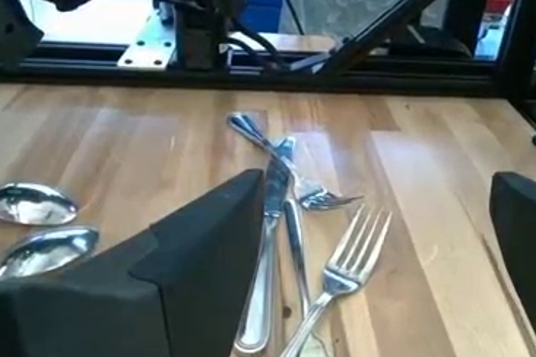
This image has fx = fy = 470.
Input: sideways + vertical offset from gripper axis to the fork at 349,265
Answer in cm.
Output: right 0.4; down 14.1
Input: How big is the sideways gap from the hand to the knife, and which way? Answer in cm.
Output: left 5.0
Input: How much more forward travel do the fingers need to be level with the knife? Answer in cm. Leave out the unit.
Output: 10.1
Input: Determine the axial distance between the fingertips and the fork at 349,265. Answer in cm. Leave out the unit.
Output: 15.8
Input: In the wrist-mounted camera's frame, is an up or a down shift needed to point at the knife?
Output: down
